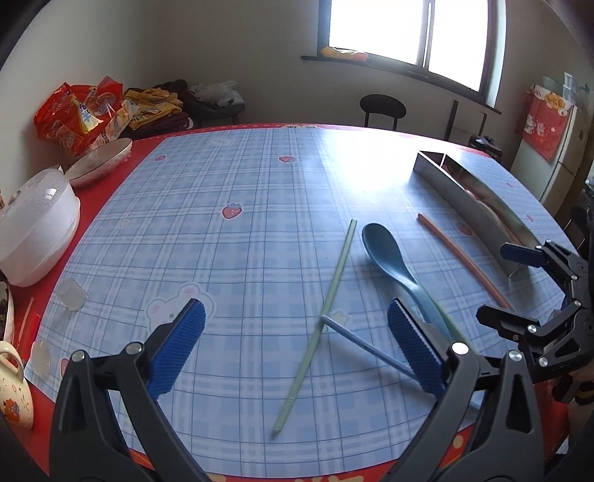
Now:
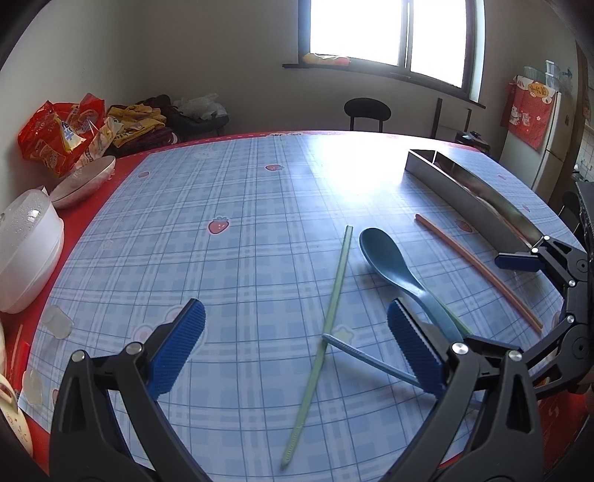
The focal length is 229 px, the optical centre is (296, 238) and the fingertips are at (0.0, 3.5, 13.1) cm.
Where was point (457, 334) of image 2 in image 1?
[444, 328]
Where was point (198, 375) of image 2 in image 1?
[204, 346]
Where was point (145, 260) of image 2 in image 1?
[161, 240]
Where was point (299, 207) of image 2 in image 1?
[308, 198]
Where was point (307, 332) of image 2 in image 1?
[306, 313]
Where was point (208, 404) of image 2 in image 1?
[212, 372]
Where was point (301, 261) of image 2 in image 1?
[306, 249]
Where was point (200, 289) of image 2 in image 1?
[212, 268]
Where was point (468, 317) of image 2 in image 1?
[457, 315]
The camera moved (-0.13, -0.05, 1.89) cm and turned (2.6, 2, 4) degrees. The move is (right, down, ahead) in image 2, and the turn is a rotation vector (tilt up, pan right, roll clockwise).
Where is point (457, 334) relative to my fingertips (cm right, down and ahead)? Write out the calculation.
Same point in image 1: (444, 328)
Lens distortion: too large to triangulate
Estimated depth ~ 13.1 cm
Right of the camera ~ 12.3 cm
Down from the camera ~ 7.4 cm
From the fingertips = (right, down, depth) - fingertips = (12.3, 7.4, 13.1) - (0.0, 3.5, 13.1) = (12.3, 3.9, 0.0) cm
Between the fingers? no
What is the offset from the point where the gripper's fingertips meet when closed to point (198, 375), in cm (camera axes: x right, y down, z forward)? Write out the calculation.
Same point in image 1: (204, 346)
Lens distortion: too large to triangulate
Estimated depth ~ 12.8 cm
Right of the camera ~ -6.9 cm
Down from the camera ~ 9.6 cm
From the fingertips = (right, down, depth) - fingertips = (-6.9, 9.6, 12.8) - (0.0, 3.5, 13.1) = (-6.9, 6.1, -0.3) cm
Between the fingers? no
